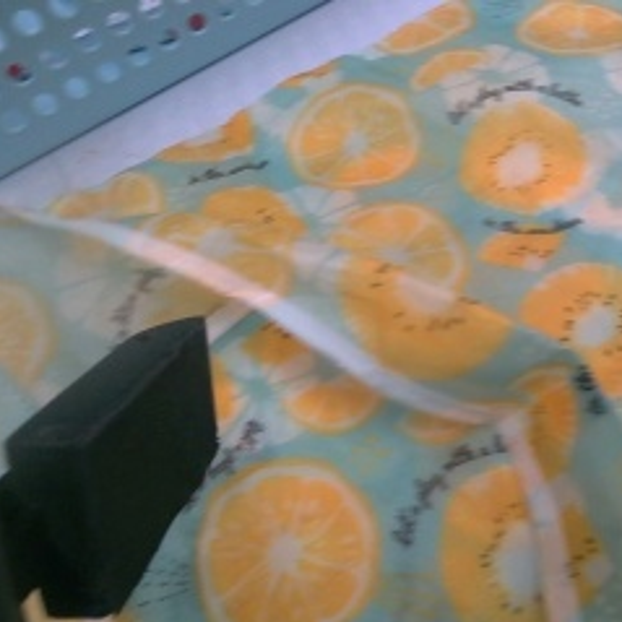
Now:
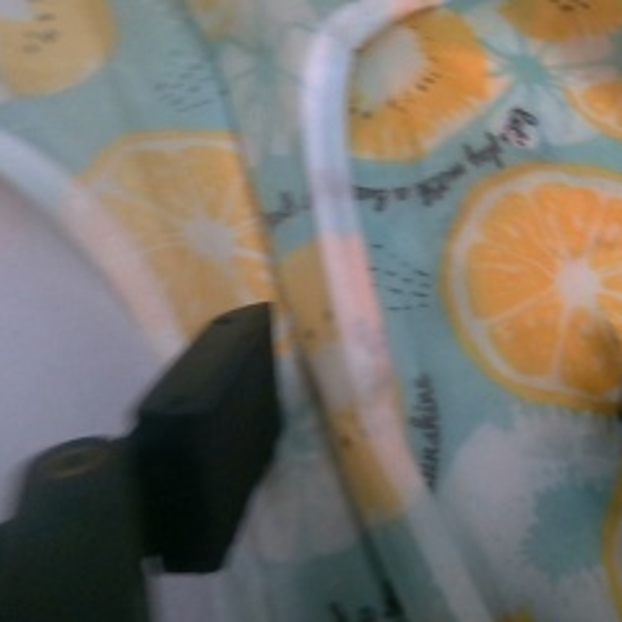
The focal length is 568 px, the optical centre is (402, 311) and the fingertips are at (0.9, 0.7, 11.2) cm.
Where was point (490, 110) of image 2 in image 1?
[231, 427]
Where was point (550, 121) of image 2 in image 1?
[272, 426]
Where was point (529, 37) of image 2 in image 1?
[261, 363]
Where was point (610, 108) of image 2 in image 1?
[313, 409]
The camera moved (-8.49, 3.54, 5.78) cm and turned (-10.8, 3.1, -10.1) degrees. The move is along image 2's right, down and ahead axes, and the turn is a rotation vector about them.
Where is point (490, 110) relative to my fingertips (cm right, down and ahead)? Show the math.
Match in image 1: (231, 427)
Lens distortion: small
Without the rotation = (231, 427) rotated by (10.8, -3.1, 10.1) degrees = (191, 286)
Shift in x = 191 − 490 = -299 px
Pixels from centre = 191 − 402 = -211 px
Depth = (focal length × move right − pixels from centre × move ahead) / shift = (568 × (-8.49) − (-211) × 5.78) / (-299) = (-4822.32 − (-1219.58)) / (-299) = -3602.74 / (-299) = 12.0 cm
Right of the camera = (x − centre x) × depth / focal length = (490 − 402) × 12.0 / 568 = 1.9 cm
Down from the camera = (y − centre y) × depth / focal length = (110 − 311) × 12.0 / 568 = -4.2 cm
From the fingertips = (right, down, depth) − fingertips = (1.9, -4.2, 12.0) − (0.9, 0.7, 11.2) = (1.0, -4.9, 0.8) cm
Would closing now pinch that exact spot? no
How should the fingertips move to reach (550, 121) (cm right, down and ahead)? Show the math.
Match in image 1: (272, 426)
Lens distortion: small
Without the rotation = (272, 426) rotated by (10.8, -3.1, 10.1) degrees = (233, 292)
Shift in x = 233 − 550 = -317 px
Pixels from centre = 233 − 402 = -169 px
Depth = (focal length × move right − pixels from centre × move ahead) / shift = (568 × (-8.49) − (-169) × 5.78) / (-317) = (-4822.32 − (-976.82)) / (-317) = -3845.5 / (-317) = 12.1 cm
Right of the camera = (x − centre x) × depth / focal length = (550 − 402) × 12.1 / 568 = 3.2 cm
Down from the camera = (y − centre y) × depth / focal length = (121 − 311) × 12.1 / 568 = -4.0 cm
From the fingertips = (right, down, depth) − fingertips = (3.2, -4.0, 12.1) − (0.9, 0.7, 11.2) = (2.3, -4.7, 0.9) cm
Would closing now pinch that exact spot? no
